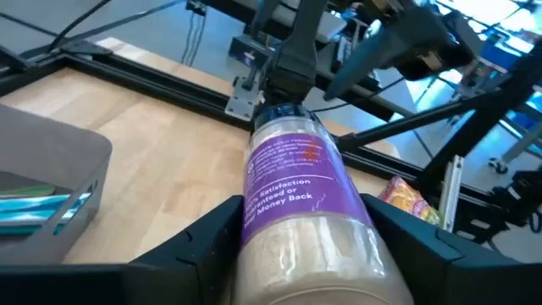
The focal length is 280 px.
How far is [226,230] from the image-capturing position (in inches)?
3.12

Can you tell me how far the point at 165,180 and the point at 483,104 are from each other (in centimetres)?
52.7

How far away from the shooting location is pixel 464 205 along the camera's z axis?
0.591 meters

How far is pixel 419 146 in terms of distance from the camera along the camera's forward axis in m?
3.055

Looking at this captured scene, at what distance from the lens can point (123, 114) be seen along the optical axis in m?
0.426

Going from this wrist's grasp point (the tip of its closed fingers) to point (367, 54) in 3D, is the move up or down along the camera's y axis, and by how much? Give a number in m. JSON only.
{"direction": "up", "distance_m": 0.081}

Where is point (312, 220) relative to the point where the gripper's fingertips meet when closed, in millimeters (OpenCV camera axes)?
(0, -2, -39)

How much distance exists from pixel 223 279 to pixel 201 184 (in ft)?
1.012

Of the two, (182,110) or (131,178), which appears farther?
(182,110)

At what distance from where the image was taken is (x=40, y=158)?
275mm

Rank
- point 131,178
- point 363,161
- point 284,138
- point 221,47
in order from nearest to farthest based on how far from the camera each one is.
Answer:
1. point 284,138
2. point 131,178
3. point 363,161
4. point 221,47

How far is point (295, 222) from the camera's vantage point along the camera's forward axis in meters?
0.071

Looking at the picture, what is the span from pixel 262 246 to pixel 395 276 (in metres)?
0.033

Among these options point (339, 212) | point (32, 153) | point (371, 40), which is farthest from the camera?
point (32, 153)

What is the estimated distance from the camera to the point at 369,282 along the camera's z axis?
2.42 inches

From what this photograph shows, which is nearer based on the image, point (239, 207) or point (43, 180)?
point (239, 207)

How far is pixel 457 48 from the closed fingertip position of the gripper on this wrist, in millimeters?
158

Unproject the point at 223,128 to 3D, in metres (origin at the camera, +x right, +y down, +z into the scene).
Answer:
(-0.090, -0.048, 0.496)

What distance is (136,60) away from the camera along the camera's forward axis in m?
0.550

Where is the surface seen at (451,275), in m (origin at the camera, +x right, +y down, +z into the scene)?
(0.037, 0.025, 0.057)

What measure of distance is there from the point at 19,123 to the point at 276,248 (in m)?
0.309

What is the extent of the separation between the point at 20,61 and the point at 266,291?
509 mm

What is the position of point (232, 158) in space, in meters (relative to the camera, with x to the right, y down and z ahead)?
(-0.065, 0.006, 0.440)

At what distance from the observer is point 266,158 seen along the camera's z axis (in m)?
0.104

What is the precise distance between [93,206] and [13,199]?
6.7 cm

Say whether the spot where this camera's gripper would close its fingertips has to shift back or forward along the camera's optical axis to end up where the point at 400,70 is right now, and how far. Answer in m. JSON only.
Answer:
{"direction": "forward", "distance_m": 0.111}
